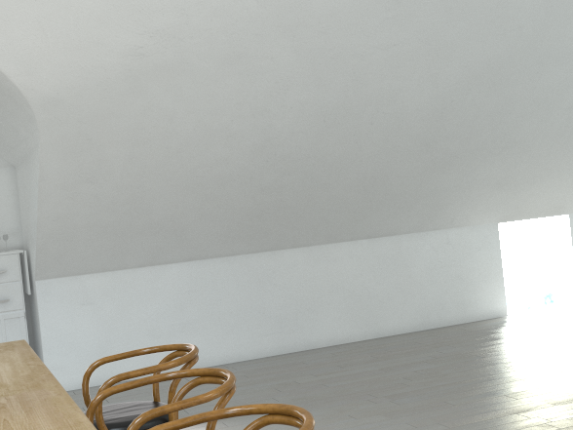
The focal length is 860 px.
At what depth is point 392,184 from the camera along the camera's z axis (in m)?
7.30

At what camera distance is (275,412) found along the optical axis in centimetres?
258

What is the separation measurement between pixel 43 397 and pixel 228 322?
474 cm

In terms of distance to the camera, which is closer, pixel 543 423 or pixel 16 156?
pixel 543 423

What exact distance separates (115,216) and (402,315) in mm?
2976

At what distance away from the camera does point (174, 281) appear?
722 centimetres

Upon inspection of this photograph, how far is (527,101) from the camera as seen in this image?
694 centimetres

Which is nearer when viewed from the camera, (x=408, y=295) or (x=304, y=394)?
(x=304, y=394)

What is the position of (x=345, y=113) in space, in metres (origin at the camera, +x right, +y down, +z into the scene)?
(0.43, -0.74, 6.33)

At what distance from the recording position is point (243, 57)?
18.1 ft

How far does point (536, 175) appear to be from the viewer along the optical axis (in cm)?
794

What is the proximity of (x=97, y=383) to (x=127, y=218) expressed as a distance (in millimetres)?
1443

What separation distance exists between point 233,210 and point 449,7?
2.30m

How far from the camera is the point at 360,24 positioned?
222 inches

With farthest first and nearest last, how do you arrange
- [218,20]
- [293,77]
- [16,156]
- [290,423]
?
[16,156]
[293,77]
[218,20]
[290,423]

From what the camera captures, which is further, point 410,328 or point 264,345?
point 410,328

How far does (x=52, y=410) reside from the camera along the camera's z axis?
2.46 m

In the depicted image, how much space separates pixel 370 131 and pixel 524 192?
223cm

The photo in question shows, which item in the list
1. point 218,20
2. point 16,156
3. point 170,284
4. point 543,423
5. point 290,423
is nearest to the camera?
point 290,423

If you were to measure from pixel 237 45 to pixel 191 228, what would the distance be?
6.34 ft

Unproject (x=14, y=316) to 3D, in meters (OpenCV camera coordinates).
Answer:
(-2.20, 0.82, 6.92)

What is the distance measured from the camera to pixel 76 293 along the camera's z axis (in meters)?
6.92

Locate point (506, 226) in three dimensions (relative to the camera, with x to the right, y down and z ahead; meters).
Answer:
(5.43, 0.29, 21.59)
